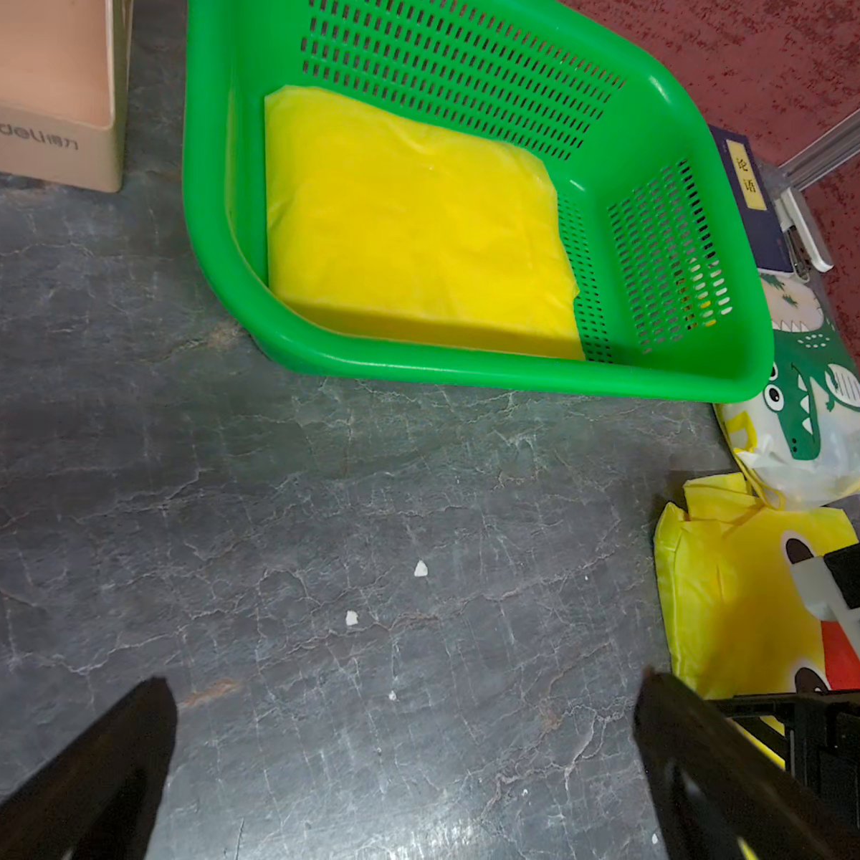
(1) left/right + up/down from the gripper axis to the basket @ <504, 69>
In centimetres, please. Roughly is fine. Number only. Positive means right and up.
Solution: [7, 14]
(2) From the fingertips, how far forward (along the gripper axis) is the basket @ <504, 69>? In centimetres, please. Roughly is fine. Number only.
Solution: 35
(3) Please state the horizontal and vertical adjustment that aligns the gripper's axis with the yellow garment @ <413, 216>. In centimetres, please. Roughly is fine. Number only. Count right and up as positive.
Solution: [1, 6]
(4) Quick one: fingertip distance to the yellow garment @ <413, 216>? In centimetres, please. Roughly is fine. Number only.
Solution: 29
